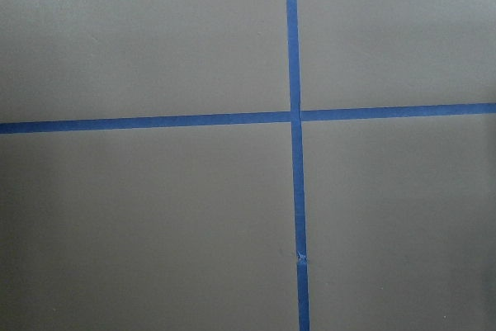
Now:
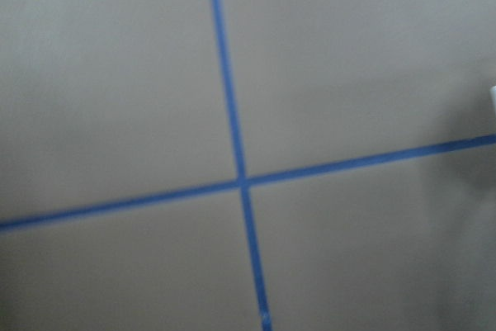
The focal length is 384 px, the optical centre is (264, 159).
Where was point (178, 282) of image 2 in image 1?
[215, 211]
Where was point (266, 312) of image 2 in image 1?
[303, 253]
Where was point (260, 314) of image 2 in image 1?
[297, 254]
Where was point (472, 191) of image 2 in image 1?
out of view
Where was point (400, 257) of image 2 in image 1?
[452, 215]
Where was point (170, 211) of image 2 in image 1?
[215, 136]
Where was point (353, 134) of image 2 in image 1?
[421, 79]
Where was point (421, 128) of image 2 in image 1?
[494, 82]
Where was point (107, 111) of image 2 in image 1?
[162, 21]
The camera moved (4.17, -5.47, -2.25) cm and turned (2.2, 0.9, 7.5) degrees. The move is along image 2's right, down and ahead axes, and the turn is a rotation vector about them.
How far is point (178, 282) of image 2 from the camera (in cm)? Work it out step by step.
Match in image 1: (215, 211)
Lens distortion: small
With the camera's turn undone = (215, 211) rotated by (-2.2, -0.9, -7.5) degrees = (217, 233)
Shift in y = 233 - 282 = -49 px
Pixels from centre = 233 - 159 = 74 px
Depth = (focal length × move down - pixels from centre × move ahead) / shift = (384 × (-5.47) - 74 × (-2.25)) / (-49) = (-2100.48 - (-166.5)) / (-49) = -1933.98 / (-49) = 39.5 cm
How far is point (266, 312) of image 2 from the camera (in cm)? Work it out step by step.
Match in image 1: (303, 253)
Lens distortion: small
With the camera's turn undone = (303, 253) rotated by (-2.2, -0.9, -7.5) degrees = (310, 263)
Shift in y = 263 - 312 = -49 px
Pixels from centre = 263 - 159 = 104 px
Depth = (focal length × move down - pixels from centre × move ahead) / shift = (384 × (-5.47) - 104 × (-2.25)) / (-49) = (-2100.48 - (-234)) / (-49) = -1866.48 / (-49) = 38.1 cm
